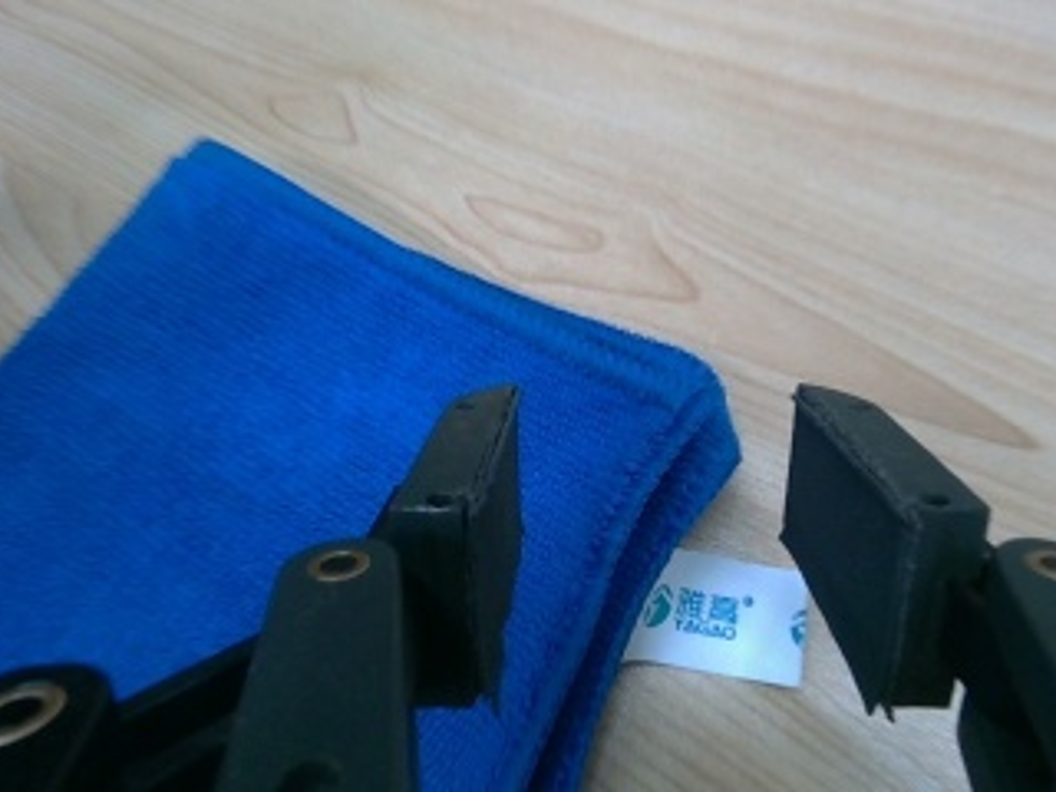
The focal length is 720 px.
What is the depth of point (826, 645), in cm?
12.6
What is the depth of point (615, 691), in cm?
12.6
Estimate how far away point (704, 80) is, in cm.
18.2
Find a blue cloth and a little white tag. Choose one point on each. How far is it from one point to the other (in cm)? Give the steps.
Blue cloth: at (186, 437), depth ~ 14.8 cm
Little white tag: at (721, 625), depth ~ 12.9 cm
Offset across the image ~ 11.2 cm
Depth offset = 14.8 - 12.9 = 1.9 cm
Straight-line distance = sqrt(offset across the image**2 + depth offset**2) = sqrt(11.2**2 + 1.9**2) = 11.4 cm
